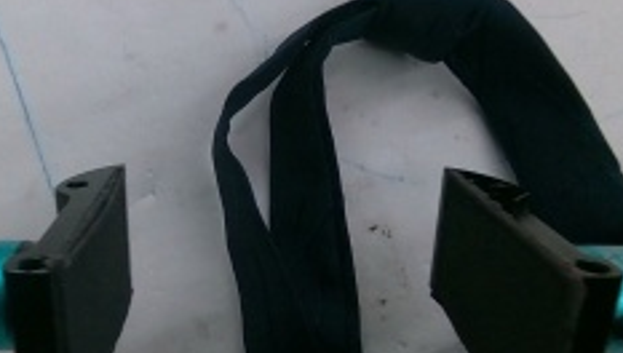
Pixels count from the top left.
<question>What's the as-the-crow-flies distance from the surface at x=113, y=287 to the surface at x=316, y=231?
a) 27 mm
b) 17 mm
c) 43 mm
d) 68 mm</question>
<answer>c) 43 mm</answer>
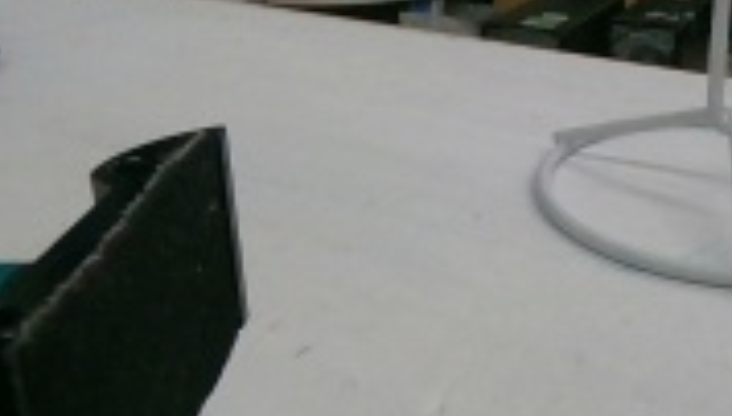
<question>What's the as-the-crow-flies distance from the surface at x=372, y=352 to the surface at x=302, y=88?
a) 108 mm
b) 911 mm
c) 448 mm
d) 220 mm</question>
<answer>d) 220 mm</answer>
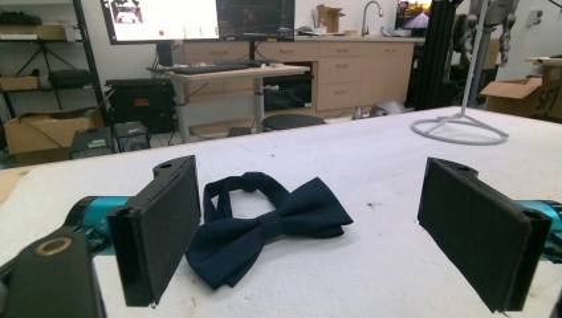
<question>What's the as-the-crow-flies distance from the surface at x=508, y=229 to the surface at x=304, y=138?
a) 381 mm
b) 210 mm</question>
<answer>a) 381 mm</answer>
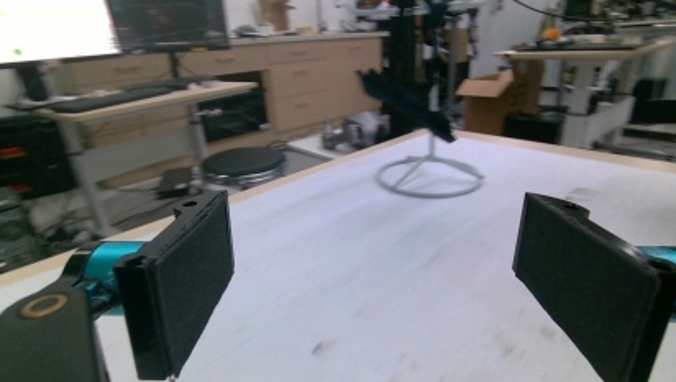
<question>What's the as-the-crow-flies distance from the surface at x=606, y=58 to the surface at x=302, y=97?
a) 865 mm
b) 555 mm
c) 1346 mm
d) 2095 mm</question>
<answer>d) 2095 mm</answer>
